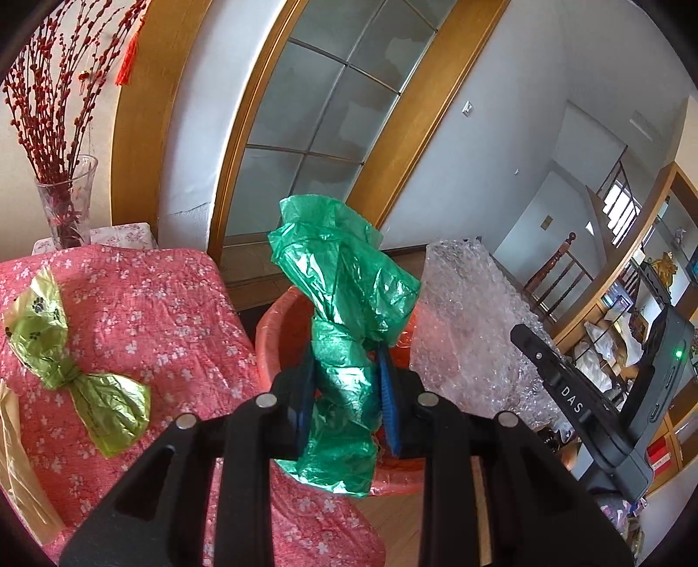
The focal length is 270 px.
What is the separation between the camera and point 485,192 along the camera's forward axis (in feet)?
7.738

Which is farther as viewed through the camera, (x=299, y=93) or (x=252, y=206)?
(x=252, y=206)

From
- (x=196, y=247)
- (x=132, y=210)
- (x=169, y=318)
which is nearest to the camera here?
(x=169, y=318)

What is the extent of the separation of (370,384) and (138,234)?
69.0cm

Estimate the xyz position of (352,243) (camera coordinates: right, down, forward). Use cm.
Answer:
(0.3, -1.9, 11.9)

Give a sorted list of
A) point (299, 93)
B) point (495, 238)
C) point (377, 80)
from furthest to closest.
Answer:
point (495, 238)
point (377, 80)
point (299, 93)

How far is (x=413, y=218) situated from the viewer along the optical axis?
5.974 ft

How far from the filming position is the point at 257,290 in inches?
48.28

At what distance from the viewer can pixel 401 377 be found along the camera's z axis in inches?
3.51

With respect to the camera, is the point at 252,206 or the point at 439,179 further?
the point at 439,179

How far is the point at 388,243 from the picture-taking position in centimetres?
184.4

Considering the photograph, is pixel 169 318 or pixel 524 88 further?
pixel 524 88

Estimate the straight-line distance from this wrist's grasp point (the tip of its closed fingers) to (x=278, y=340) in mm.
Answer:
128

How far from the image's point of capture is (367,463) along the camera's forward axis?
91mm

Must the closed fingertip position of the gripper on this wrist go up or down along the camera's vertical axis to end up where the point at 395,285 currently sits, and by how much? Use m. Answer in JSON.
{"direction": "up", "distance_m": 0.035}

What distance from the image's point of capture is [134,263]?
0.726 ft

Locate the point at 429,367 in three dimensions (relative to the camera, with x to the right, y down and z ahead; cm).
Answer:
(6.1, 6.0, 18.4)

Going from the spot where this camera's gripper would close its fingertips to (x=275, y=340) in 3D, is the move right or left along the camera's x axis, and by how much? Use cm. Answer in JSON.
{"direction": "left", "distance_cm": 6.5}

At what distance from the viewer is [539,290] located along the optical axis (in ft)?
10.845

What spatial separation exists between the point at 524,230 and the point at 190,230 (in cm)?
526.3

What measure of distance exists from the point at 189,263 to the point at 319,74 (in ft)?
3.683

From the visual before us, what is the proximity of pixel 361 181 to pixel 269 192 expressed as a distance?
578 mm

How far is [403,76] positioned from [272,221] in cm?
113.4

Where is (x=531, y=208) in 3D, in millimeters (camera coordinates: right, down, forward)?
(3490, -1457, 4048)

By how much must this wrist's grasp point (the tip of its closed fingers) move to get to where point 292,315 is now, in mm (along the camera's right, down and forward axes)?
(-58, -2, 153)

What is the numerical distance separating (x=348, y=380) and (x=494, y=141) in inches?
92.28

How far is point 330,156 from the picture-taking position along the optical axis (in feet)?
4.399
